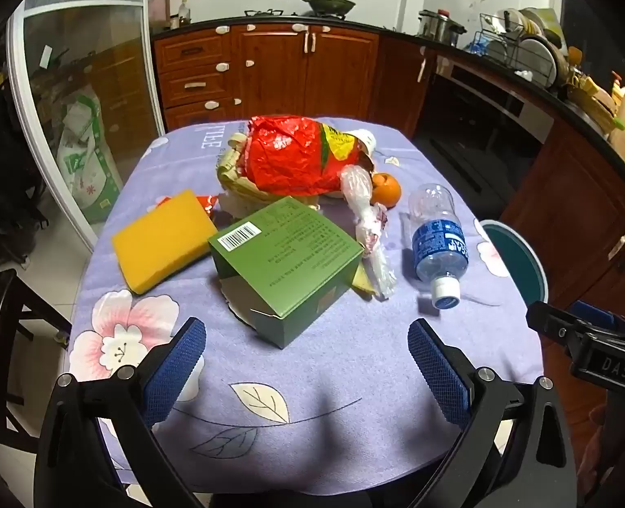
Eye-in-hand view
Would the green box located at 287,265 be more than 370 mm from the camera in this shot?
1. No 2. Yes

1.

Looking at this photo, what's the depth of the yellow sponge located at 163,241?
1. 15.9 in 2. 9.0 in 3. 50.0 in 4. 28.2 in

2.

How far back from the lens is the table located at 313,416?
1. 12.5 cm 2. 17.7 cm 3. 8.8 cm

2.

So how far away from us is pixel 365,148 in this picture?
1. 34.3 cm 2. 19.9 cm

1.

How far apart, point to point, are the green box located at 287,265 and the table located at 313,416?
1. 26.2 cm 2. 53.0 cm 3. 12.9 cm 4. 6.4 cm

3.

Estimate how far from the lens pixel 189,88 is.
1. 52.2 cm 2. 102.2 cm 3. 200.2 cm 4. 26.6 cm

2.

